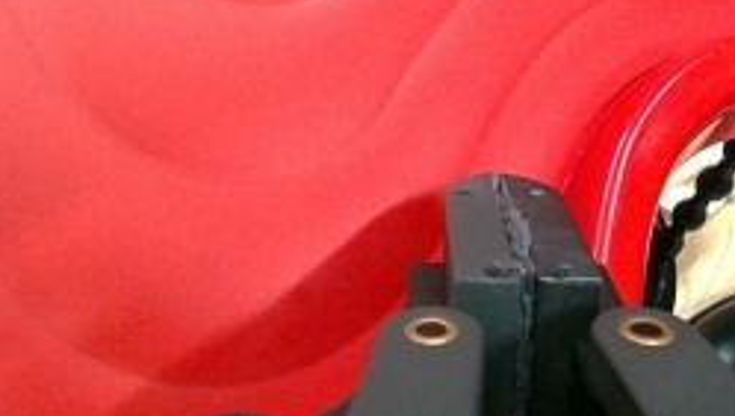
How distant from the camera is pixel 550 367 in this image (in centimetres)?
8.3

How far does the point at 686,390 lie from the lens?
6.1 cm

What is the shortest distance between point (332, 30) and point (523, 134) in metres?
0.049

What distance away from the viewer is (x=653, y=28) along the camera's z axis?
0.516 feet

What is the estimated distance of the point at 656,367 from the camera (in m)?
0.064

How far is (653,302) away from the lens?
329 millimetres

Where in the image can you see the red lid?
(255, 89)

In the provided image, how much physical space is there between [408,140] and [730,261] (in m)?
0.411

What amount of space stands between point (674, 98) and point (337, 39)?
0.251 feet

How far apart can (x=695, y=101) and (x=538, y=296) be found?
0.086 m

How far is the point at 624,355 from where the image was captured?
0.218 feet

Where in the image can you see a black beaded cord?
(698, 213)

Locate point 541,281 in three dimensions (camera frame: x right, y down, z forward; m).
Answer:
(0.022, 0.009, 0.080)

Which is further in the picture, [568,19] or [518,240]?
[568,19]

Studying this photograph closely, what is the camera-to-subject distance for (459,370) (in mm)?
66

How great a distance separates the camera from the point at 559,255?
0.085 metres

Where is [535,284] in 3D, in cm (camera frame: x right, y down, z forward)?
(2.2, 1.0, 8.2)

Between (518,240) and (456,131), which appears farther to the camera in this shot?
(456,131)
